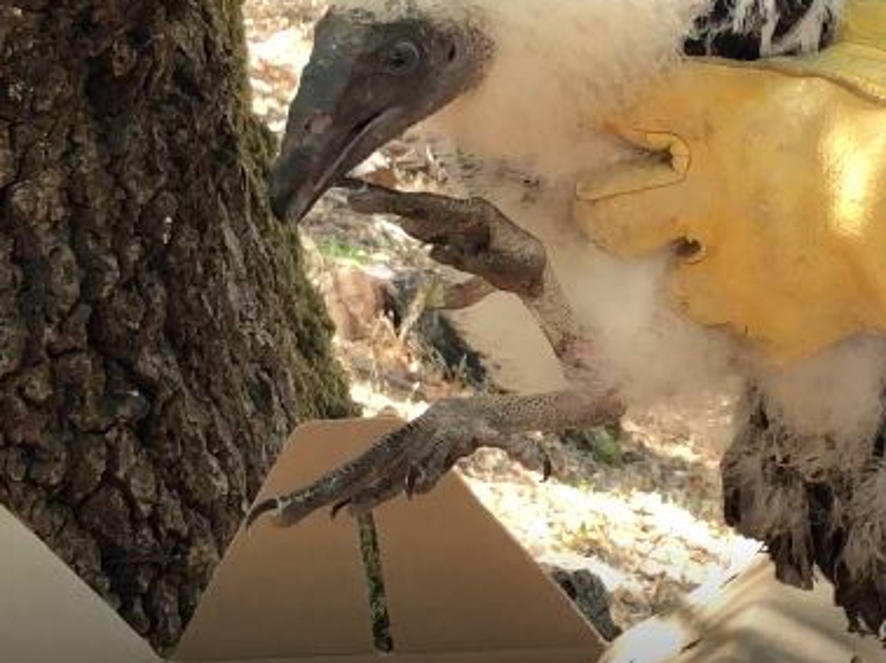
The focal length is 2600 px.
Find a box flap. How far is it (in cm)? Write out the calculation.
Location: (411, 572)
Edges: (219, 568), (561, 591)
Apparent size = sqrt((561 - 219)**2 + (591 - 568)**2) = 343 px
Actual size ~ 13.8 cm
Distance = focal length * actual size / apparent size = 2600 * 13.8 / 343 = 104.6 cm
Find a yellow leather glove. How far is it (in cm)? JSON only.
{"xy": [873, 190], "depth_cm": 97.0}
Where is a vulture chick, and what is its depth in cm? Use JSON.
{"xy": [537, 76], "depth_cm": 100.5}
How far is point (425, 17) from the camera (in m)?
0.984
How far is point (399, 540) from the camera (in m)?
1.037
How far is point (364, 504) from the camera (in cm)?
100.9
